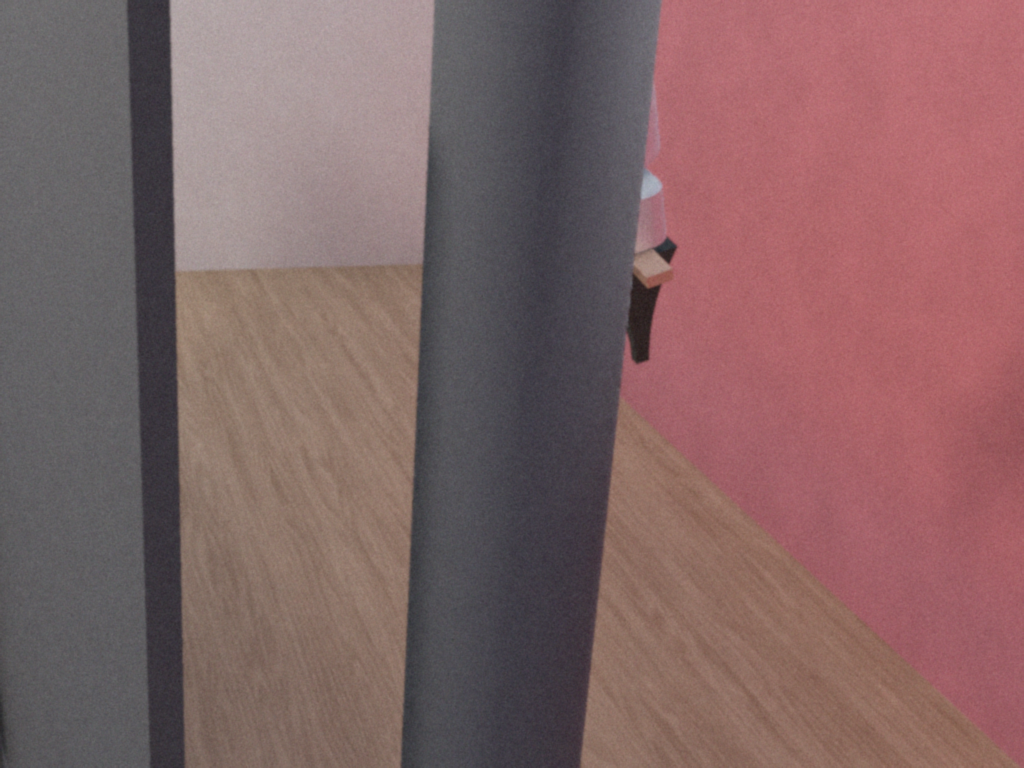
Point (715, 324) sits one thousand three hundred nineteen millimetres from the camera.
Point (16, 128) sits three hundred seventy-five millimetres from the camera.
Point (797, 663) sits eight hundred sixty-three millimetres from the camera.
